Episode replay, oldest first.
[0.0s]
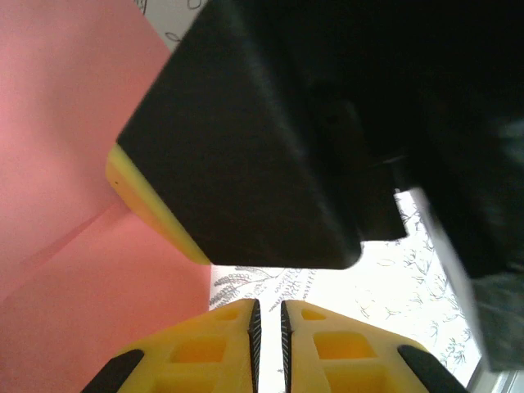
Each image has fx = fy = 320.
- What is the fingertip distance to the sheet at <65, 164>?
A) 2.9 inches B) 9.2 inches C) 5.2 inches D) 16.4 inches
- A
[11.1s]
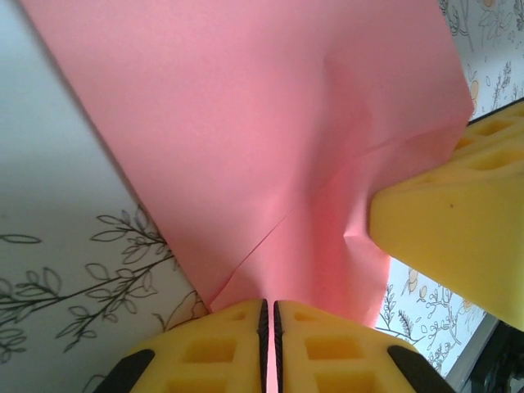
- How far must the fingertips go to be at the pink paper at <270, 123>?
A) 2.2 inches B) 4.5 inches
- A
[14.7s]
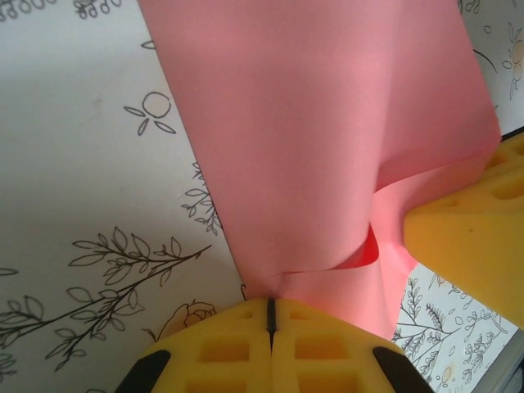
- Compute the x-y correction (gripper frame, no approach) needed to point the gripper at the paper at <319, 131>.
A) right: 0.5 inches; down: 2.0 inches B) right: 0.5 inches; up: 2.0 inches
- B
